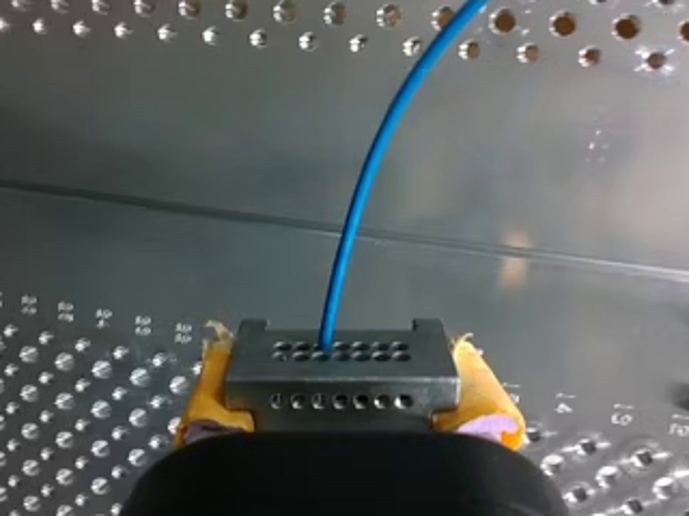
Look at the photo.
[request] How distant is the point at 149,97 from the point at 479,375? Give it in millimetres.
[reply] ~199 mm
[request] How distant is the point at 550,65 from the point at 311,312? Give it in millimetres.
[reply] ~128 mm
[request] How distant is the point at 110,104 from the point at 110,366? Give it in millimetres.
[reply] ~117 mm
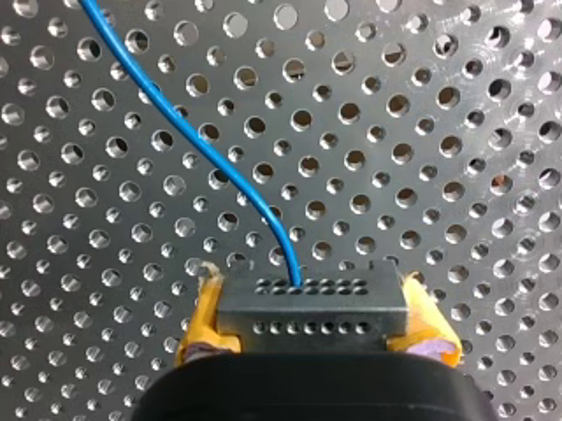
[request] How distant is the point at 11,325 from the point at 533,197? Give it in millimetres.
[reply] ~255 mm
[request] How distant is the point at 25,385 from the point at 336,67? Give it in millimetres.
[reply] ~224 mm
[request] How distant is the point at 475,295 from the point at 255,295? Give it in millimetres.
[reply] ~152 mm
